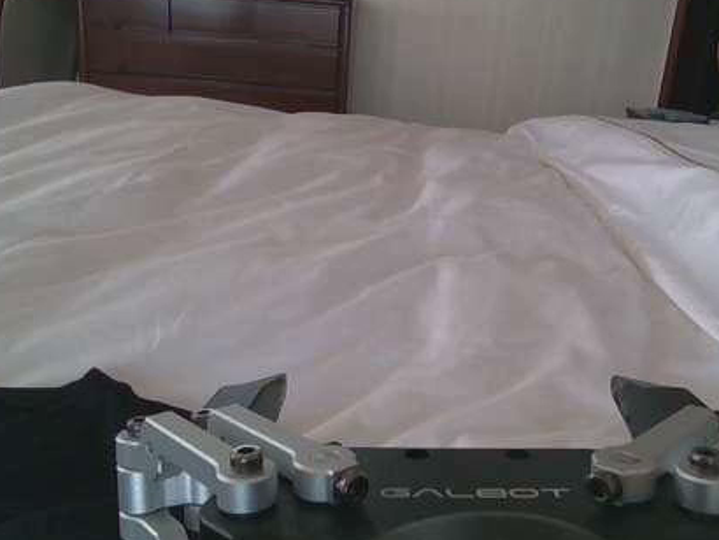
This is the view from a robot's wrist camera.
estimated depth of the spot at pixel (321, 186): 0.93 m
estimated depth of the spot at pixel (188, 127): 1.19 m
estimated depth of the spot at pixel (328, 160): 1.06 m
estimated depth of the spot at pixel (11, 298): 0.56 m
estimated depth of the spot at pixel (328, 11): 2.83 m
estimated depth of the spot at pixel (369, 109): 3.44 m
